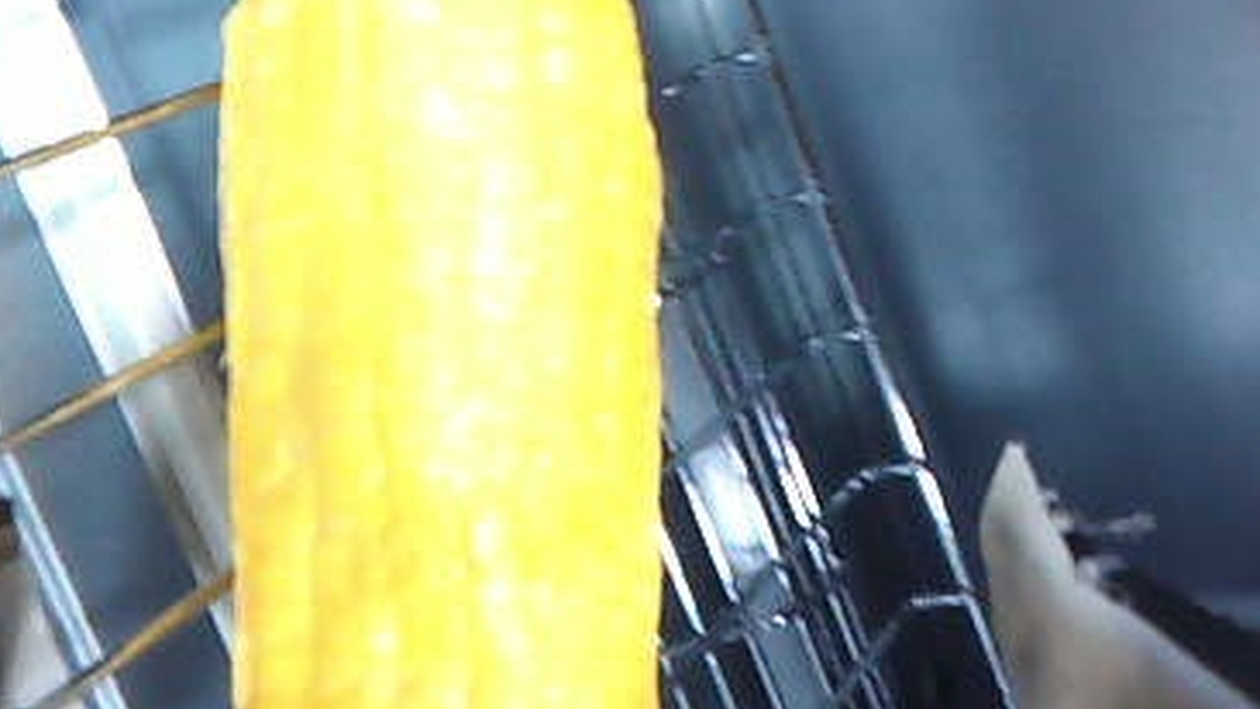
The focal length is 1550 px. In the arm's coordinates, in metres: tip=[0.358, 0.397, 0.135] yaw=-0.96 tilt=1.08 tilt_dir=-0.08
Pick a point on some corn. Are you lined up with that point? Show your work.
Corn: pixel (438, 490)
Where the gripper would land if it went straight down: (522, 542)
Error right in the picture ~ -0.019 m
Error up in the picture ~ 0.000 m
Picture right, in the arm's axes = (cos(yaw), sin(yaw)) = (cos(-0.96), sin(-0.96)) = (0.574, -0.819)
Picture up, in the arm's axes = (-sin(yaw), cos(yaw)) = (0.819, 0.574)
Move = error right * picture right + error up * picture up = -0.019 * (0.574, -0.819) + 0.000 * (0.819, 0.574) = (-0.011, 0.016) m
Goal = tip + move = (0.358, 0.397) + (-0.011, 0.016) = (0.347, 0.413) m
Length of the move = sqrt((-0.011)**2 + 0.016**2) = 0.019 m
Lined up (within 0.02 m)? 0.019 < 0.02, so yes
